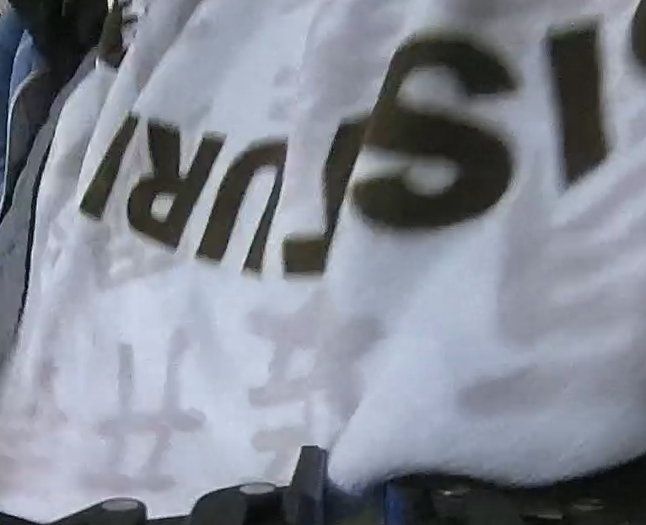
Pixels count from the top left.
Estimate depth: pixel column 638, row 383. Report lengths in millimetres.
110 millimetres
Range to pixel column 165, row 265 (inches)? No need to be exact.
10 inches
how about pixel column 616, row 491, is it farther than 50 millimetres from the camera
yes
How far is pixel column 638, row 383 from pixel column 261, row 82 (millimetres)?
201 millimetres
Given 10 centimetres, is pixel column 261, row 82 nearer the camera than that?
no
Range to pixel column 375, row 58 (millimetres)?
208 millimetres
